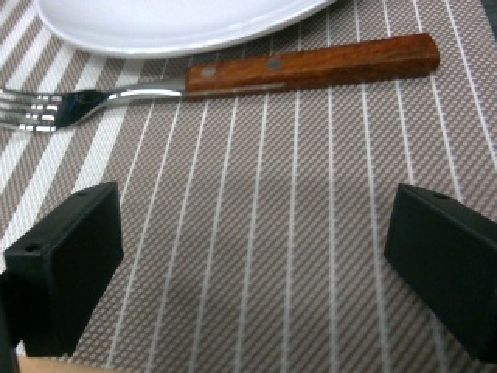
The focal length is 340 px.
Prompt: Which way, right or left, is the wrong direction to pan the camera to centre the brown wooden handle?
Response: left

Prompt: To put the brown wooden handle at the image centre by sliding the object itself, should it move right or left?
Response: left

